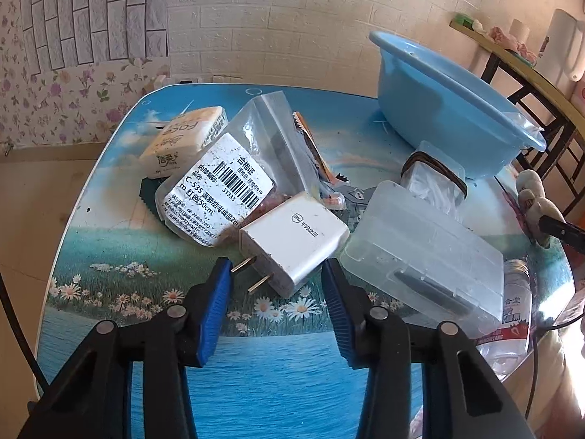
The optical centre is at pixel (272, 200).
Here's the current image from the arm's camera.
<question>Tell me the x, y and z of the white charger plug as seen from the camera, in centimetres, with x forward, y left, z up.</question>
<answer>(11.6, -0.9, -1.8)</answer>
